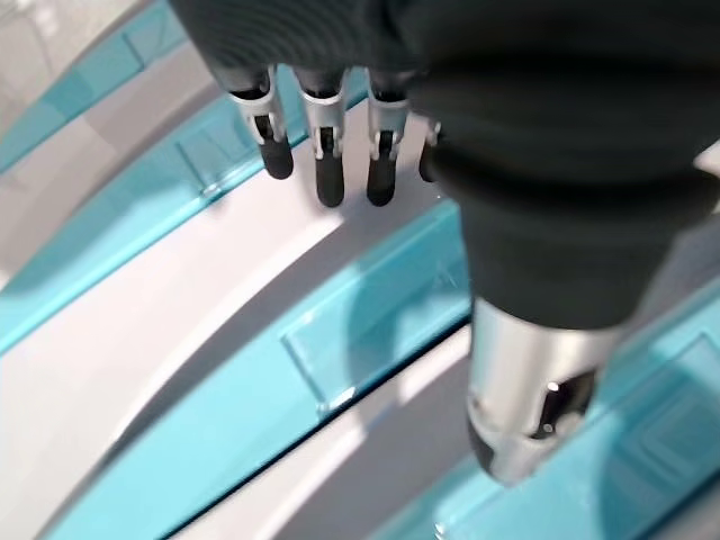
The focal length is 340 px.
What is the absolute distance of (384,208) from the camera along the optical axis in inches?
6.85

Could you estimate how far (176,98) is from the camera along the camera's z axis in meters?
0.23

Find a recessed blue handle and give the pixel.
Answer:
(371, 326)

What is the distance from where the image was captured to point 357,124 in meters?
0.19

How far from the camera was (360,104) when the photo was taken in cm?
18.8

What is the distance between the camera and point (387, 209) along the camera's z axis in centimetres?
17.3
